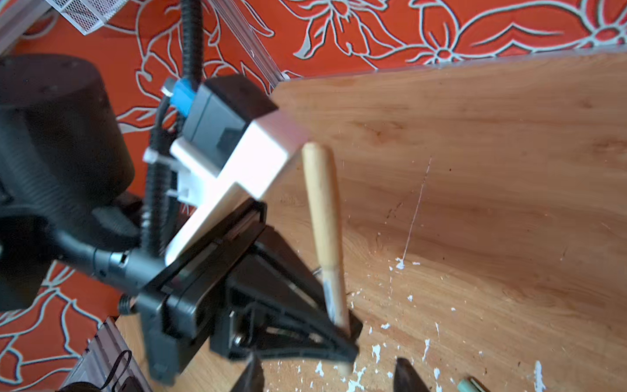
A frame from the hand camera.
> For this image, determine the depth of the spot at pixel <586, 334>. Report lengths in centimeters. Answer in a sentence.
The depth of the spot at pixel <586, 334> is 25.3 centimeters.
> Work out how far the spot at pixel <150, 230> is from the spot at pixel <586, 334>. Report lengths in centimeters. Answer in a sentence.
Between the spot at pixel <150, 230> and the spot at pixel <586, 334>, the distance is 36.2 centimeters.
> I need the actual distance from the spot at pixel <476, 234> to the spot at pixel <274, 79>, not the on-screen one. Report lengths in centimeters. Answer in a sentence.
distance from the spot at pixel <476, 234> to the spot at pixel <274, 79> is roughly 73.2 centimeters
> is the spot at pixel <426, 339> nearer to camera compared to the spot at pixel <210, 177>
True or false?
false
> Please report the distance between the lens and the spot at pixel <476, 234>. Report lengths in centimeters. Answer in a sentence.
The scene depth at the spot at pixel <476, 234> is 35.2 centimeters.
> What's the z-distance of the spot at pixel <454, 203> from the camera? Report lengths in centimeters. Answer in a sentence.
The camera is separated from the spot at pixel <454, 203> by 38.9 centimeters.
> Depth check: which is nearer the camera, the spot at pixel <274, 79> or the spot at pixel <150, 230>? Answer in a sentence.
Between the spot at pixel <274, 79> and the spot at pixel <150, 230>, the one closer to the camera is the spot at pixel <150, 230>.
